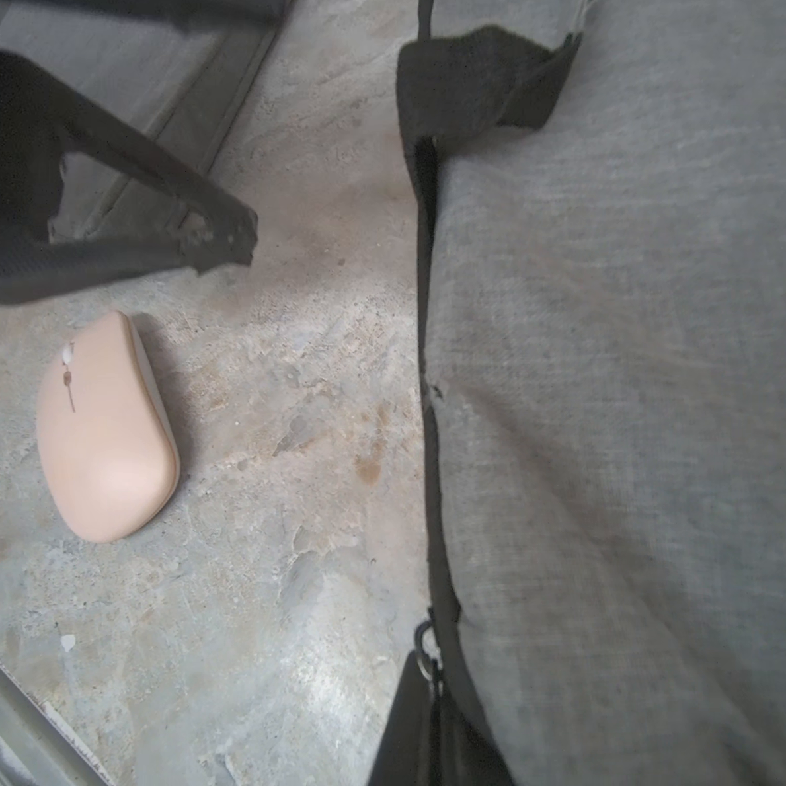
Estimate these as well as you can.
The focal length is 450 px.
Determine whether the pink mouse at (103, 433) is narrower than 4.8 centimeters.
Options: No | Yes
No
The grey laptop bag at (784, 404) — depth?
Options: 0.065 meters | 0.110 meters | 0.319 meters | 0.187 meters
0.110 meters
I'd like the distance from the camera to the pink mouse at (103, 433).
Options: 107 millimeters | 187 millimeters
187 millimeters
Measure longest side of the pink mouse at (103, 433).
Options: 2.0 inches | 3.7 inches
3.7 inches
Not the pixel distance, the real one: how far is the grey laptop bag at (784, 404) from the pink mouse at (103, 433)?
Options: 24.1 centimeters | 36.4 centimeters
24.1 centimeters
